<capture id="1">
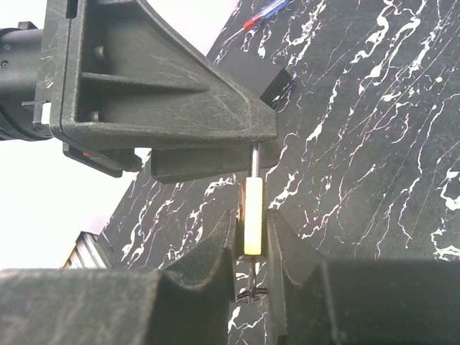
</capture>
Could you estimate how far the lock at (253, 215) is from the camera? Roughly 5 inches.
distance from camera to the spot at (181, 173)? Roughly 7 inches.
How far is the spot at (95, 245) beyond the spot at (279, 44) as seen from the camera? Roughly 6 inches.
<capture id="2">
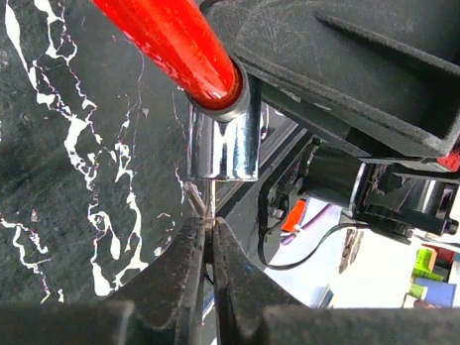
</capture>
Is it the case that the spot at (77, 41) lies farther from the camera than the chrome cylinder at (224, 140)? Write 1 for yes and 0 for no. 1
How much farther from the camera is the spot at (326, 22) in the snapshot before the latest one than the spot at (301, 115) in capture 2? 13 inches.
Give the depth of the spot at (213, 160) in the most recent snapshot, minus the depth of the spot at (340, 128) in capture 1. -10 inches.
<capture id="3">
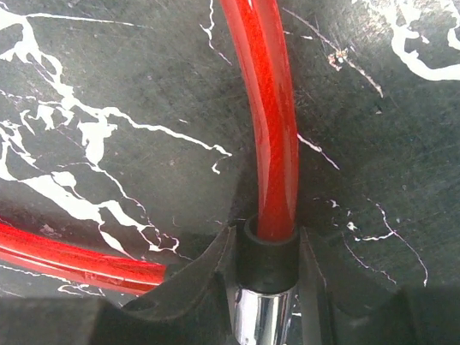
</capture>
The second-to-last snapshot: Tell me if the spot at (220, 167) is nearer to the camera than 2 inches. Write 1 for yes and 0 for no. 0
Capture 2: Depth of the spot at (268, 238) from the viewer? Roughly 17 inches.
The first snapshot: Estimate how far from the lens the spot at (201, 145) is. Roughly 5 inches.
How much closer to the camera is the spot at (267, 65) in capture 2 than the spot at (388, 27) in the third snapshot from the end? 11 inches.
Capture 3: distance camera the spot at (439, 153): Roughly 5 inches.
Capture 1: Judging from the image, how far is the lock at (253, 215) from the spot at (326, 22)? Roughly 19 inches.
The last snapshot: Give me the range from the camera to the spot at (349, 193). Roughly 5 inches.
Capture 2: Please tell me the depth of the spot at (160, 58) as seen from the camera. Roughly 3 inches.
